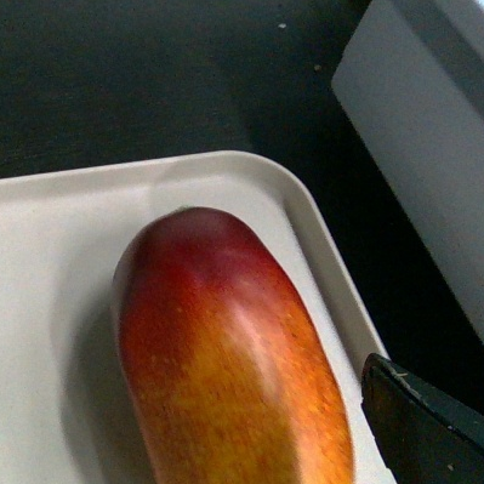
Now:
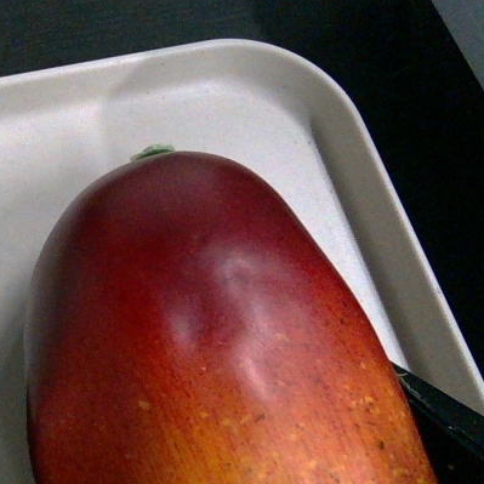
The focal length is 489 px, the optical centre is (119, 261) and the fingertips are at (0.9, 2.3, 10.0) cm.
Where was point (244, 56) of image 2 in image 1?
[241, 161]
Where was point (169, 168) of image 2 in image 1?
[193, 214]
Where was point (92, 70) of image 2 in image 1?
[144, 166]
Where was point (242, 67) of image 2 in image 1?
[239, 168]
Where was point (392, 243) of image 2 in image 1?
[333, 275]
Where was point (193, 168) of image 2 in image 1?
[210, 210]
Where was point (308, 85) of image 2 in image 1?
[281, 180]
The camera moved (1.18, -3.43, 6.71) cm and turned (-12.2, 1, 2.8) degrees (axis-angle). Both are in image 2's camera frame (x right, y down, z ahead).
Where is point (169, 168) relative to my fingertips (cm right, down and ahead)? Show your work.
Match in image 1: (193, 214)
Lens distortion: small
Corrected for the turn = (193, 214) rotated by (12.2, -1, -2.8) degrees = (182, 102)
Disparity in y = 102 - 168 = -66 px
Pixels from centre = 102 - 261 = -159 px
Depth = (focal length × move down - pixels from centre × move ahead) / disparity = (489 × (-3.43) - (-159) × 6.71) / (-66) = (-1677.27 - (-1066.89)) / (-66) = -610.38 / (-66) = 9.2 cm
Right of the camera = (x - centre x) × depth / focal length = (169 - 119) × 9.2 / 489 = 0.9 cm
Down from the camera = (y - centre y) × depth / focal length = (168 - 261) × 9.2 / 489 = -1.7 cm
From the fingertips = (right, down, depth) - fingertips = (0.9, -1.7, 9.2) - (0.9, 2.3, 10.0) = (0.0, -4.0, -0.8) cm
Would the fingertips close on that exact spot? no
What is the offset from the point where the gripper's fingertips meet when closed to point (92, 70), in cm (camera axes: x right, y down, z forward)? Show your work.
Match in image 1: (144, 166)
Lens distortion: small
Corrected for the turn = (144, 166) rotated by (12.2, -1, -2.8) degrees = (129, 51)
Disparity in x = 129 - 92 = 37 px
Pixels from centre = 129 - 119 = 10 px
Depth = (focal length × move right - pixels from centre × move ahead) / disparity = (489 × 1.18 - 10 × 6.71) / 37 = (577.02 - 67.1) / 37 = 509.92 / 37 = 13.8 cm
Right of the camera = (x - centre x) × depth / focal length = (92 - 119) × 13.8 / 489 = -0.8 cm
Down from the camera = (y - centre y) × depth / focal length = (70 - 261) × 13.8 / 489 = -5.4 cm
From the fingertips = (right, down, depth) - fingertips = (-0.8, -5.4, 13.8) - (0.9, 2.3, 10.0) = (-1.7, -7.7, 3.8) cm
Would the fingertips close on that exact spot? no
